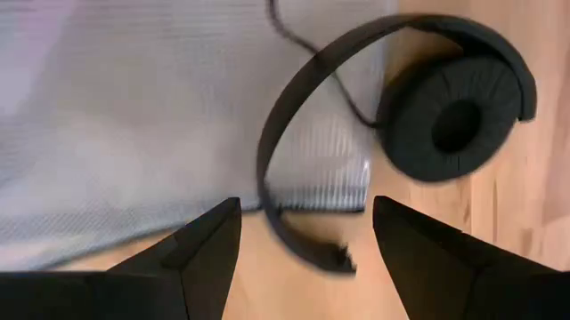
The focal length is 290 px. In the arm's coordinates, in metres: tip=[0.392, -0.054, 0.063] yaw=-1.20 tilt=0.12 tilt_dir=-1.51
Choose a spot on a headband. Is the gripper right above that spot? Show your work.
Headband: at (285, 116)
Going straight down, the gripper lands at: (288, 148)
Gap right in the picture ≈ -0.003 m
Gap up in the picture ≈ 0.022 m
Picture right, in the arm's axes = (cos(yaw), sin(yaw)) = (cos(-1.20), sin(-1.20)) = (0.362, -0.932)
Picture up, in the arm's axes = (-sin(yaw), cos(yaw)) = (0.932, 0.362)
Move = gap right · picture right + gap up · picture up = -0.003 · (0.362, -0.932) + 0.022 · (0.932, 0.362) = (0.019, 0.011) m
Target = tip + move = (0.392, -0.054) + (0.019, 0.011) = (0.411, -0.043) m
Length of the move = √(0.019² + 0.011²) = 0.022 m
Lined up (within 0.02 m)? 0.022 ≥ 0.02, so no
